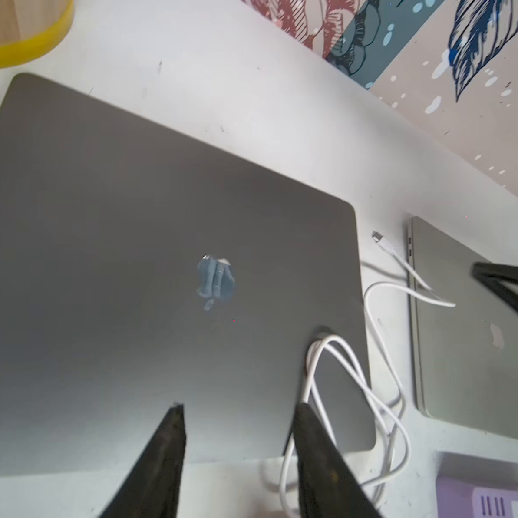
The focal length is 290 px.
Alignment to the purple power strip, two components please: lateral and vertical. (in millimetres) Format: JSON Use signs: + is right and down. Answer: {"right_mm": 197, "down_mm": 202}
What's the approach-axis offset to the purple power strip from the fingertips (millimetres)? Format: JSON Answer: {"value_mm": 71}
